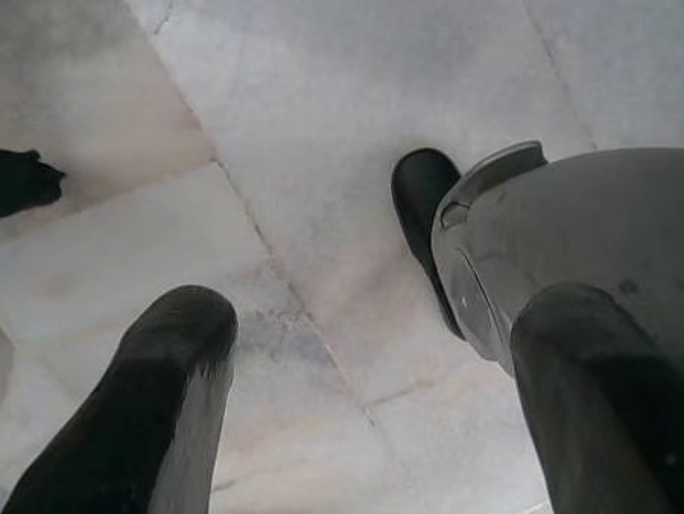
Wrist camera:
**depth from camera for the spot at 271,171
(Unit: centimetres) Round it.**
59

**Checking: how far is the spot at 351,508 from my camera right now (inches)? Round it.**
26

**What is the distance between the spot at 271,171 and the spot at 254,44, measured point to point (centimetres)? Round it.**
11

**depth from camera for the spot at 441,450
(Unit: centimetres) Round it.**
63

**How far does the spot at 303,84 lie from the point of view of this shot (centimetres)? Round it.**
57

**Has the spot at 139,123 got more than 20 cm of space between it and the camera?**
Yes.

